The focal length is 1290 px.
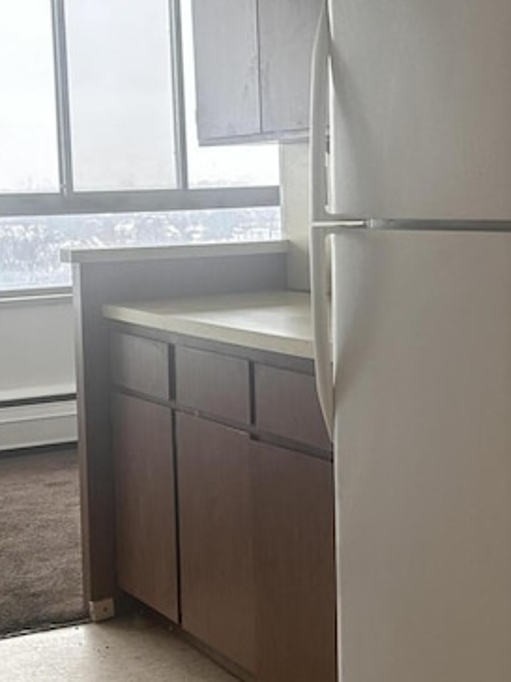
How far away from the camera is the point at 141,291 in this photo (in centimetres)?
388

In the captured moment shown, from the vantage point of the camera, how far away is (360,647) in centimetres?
242

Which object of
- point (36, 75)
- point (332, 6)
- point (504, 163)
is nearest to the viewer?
point (504, 163)

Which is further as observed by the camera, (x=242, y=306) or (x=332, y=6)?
(x=242, y=306)

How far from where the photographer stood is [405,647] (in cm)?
228

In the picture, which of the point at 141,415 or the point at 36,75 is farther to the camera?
the point at 36,75

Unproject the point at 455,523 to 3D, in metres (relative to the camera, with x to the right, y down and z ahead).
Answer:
(0.32, 0.29, 2.12)

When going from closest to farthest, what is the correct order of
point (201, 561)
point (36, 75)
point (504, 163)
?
point (504, 163) → point (201, 561) → point (36, 75)

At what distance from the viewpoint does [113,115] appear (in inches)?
266

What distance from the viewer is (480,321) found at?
2009 mm

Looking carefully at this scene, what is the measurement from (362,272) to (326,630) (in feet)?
2.93

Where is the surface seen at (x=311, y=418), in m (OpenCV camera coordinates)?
(0.12, 0.16, 2.76)

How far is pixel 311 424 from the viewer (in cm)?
277

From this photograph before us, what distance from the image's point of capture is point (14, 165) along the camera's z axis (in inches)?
256

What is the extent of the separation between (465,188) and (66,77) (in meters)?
4.88

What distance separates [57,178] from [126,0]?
1.02m

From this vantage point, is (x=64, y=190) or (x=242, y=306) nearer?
(x=242, y=306)

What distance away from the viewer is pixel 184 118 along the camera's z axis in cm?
695

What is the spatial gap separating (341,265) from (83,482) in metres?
1.76

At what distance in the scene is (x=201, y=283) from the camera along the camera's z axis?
396cm

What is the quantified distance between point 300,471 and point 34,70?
4.19m

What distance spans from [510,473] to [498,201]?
1.35 ft

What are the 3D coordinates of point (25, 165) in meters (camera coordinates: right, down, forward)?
(-1.17, -0.89, 6.53)
